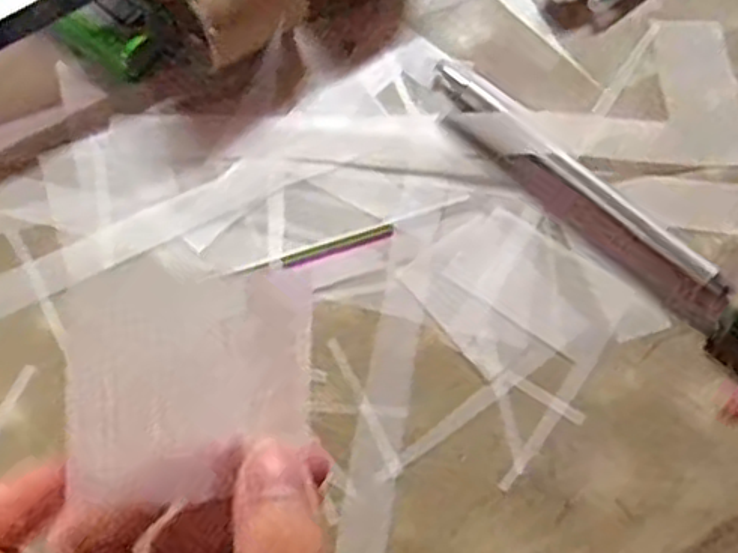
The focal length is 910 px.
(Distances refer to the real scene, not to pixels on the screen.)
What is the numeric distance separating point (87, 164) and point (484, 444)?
17.0cm

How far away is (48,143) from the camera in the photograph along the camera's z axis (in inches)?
12.88

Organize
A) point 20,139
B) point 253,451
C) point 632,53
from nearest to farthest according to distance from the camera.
point 253,451 < point 20,139 < point 632,53

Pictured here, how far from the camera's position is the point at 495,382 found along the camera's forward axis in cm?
30.7

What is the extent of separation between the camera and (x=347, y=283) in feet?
1.043

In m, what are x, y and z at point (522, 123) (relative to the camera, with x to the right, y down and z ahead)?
(0.057, -0.057, 0.341)

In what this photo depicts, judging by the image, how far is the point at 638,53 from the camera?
1.200ft

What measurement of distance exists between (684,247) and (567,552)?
0.112 metres

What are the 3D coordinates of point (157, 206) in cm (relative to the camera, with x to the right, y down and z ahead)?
(-7.6, -2.5, 32.1)

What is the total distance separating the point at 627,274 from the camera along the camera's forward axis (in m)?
0.325

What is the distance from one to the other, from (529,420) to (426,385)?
35mm

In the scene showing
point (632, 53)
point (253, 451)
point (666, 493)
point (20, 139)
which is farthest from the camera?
point (632, 53)

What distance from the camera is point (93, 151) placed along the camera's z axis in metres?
0.326

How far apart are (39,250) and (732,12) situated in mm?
290

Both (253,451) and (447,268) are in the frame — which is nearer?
(253,451)

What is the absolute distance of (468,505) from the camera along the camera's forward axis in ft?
0.962

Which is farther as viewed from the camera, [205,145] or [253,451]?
[205,145]

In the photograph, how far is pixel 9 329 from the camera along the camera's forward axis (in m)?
0.298

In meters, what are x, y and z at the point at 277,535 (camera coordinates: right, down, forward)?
(-0.019, 0.052, 0.186)

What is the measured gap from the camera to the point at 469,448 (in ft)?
0.983

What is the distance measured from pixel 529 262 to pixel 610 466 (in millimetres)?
73

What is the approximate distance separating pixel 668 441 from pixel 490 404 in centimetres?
5.6
